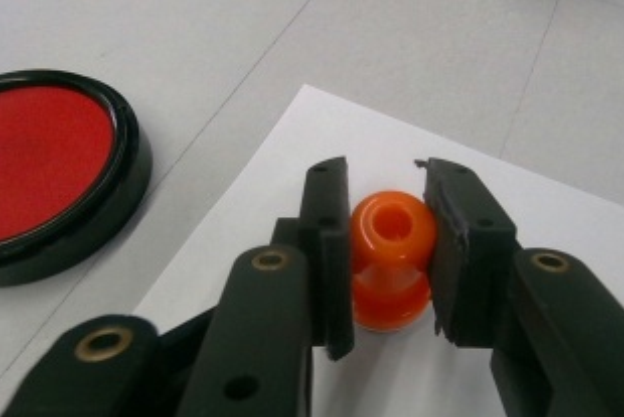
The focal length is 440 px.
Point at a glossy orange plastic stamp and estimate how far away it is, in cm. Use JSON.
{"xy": [393, 224], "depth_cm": 9.9}
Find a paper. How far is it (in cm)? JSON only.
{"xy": [407, 415], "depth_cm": 10.1}
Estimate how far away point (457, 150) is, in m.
0.140
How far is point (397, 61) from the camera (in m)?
0.159
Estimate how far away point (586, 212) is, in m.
0.130
